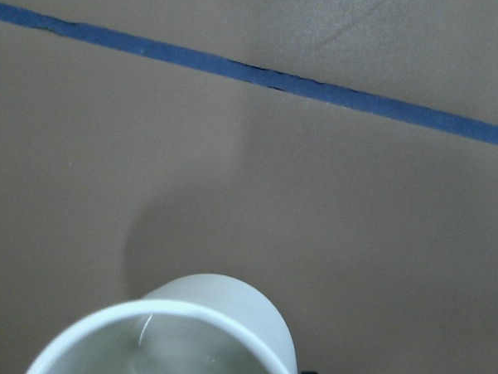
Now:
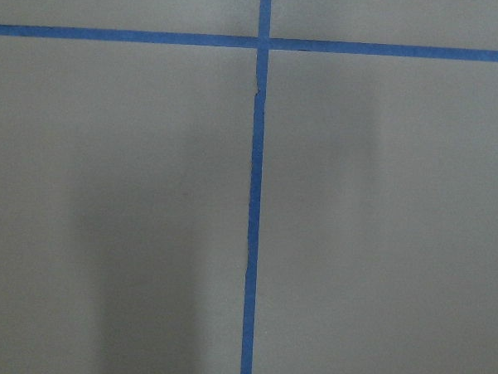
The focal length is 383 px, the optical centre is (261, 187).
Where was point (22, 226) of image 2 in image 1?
out of view
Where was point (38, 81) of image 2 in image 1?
[280, 166]
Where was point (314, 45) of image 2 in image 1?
out of view
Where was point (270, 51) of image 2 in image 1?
out of view
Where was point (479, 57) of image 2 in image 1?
out of view
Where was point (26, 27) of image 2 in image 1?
[280, 76]
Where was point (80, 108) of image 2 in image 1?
[341, 224]
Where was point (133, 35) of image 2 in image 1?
[455, 122]
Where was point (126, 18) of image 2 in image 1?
[448, 92]
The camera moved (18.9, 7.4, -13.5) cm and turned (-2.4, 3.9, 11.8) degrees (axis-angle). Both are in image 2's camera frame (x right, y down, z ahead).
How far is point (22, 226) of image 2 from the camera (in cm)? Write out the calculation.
In image 1: out of view, so can't triangulate
Depth ≈ 33.8 cm
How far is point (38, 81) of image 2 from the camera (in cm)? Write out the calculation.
In image 1: (280, 166)
Lens distortion: small
Without the rotation = (280, 166) rotated by (2.4, -3.9, -11.8) degrees = (248, 149)
Disparity in x = 248 - 38 = 210 px
Pixels from centre = 248 - 261 = -13 px
Depth = (focal length · move right - pixels from centre · move ahead) / disparity = (383 · 18.9 - (-13) · (-13.5)) / 210 = (7238.7 - 175.5) / 210 = 7063.2 / 210 = 33.6 cm
